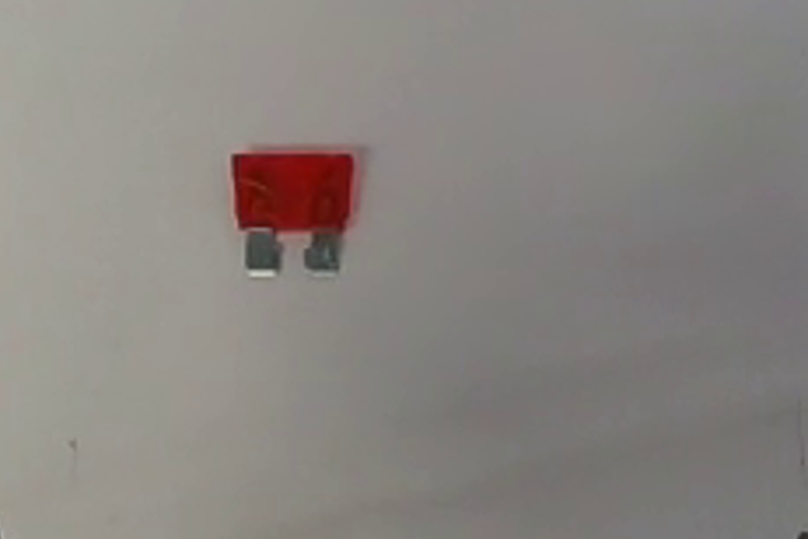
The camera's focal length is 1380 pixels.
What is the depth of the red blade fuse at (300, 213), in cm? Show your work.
Real size ~ 1.8 cm
Endpoints: (236, 213), (351, 213)
Size in the image = 351 - 236 = 115 px
Depth = focal length * real size / size in the image = 1380 * 1.8 / 115 = 21.6 cm
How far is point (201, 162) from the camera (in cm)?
22.0
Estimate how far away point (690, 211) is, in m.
0.212
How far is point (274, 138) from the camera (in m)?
0.219
